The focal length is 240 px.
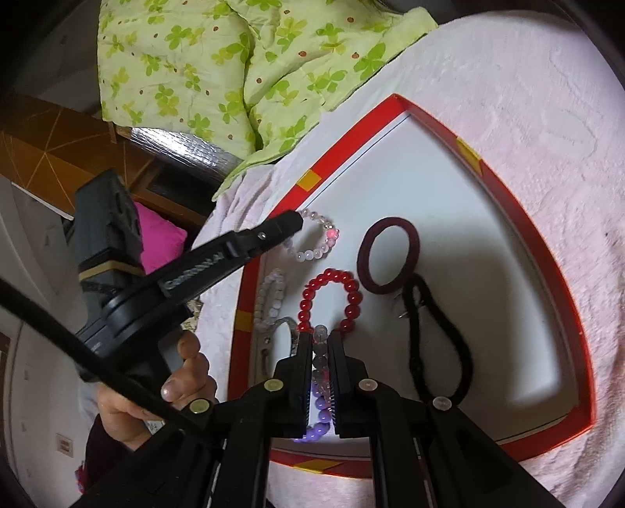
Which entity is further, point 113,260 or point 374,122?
point 374,122

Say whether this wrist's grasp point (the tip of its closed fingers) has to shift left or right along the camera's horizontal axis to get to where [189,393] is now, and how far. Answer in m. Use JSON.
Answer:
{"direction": "left", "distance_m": 0.081}

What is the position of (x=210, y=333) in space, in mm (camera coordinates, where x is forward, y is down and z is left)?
(466, 124, 227)

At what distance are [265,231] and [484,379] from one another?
154 mm

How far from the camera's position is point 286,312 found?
226 millimetres

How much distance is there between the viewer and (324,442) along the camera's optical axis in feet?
0.439

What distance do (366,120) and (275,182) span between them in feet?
1.087

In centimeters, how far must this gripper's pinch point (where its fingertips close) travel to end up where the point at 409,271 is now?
6.6

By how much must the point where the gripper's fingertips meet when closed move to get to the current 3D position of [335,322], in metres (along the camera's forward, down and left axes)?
(0.039, -0.003, -0.012)

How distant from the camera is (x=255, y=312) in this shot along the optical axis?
27.5cm

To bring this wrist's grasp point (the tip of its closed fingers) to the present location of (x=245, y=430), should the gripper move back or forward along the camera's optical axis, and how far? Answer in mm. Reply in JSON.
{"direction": "back", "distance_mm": 74}

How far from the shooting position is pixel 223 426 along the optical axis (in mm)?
62

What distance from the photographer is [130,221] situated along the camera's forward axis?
0.424 ft

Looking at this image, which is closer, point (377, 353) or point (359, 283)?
point (377, 353)

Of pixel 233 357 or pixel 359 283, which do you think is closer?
pixel 359 283

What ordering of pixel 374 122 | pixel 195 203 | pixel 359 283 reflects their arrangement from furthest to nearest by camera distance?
pixel 195 203 > pixel 374 122 > pixel 359 283

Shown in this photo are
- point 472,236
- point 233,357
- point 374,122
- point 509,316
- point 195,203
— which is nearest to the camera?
point 509,316

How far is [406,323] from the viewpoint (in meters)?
0.125

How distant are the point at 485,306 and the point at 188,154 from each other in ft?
3.660

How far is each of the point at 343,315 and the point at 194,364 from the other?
4.13 inches

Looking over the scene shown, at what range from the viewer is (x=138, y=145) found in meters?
0.728

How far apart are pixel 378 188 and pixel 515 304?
0.139 metres

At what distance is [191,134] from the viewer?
2.317ft

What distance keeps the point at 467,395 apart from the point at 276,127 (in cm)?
70.8

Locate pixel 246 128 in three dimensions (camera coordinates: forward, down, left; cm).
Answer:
(65.7, -48.1, 23.1)

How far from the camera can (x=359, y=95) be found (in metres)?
0.327

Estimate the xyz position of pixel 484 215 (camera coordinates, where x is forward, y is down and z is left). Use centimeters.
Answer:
(10.6, -3.3, -9.3)
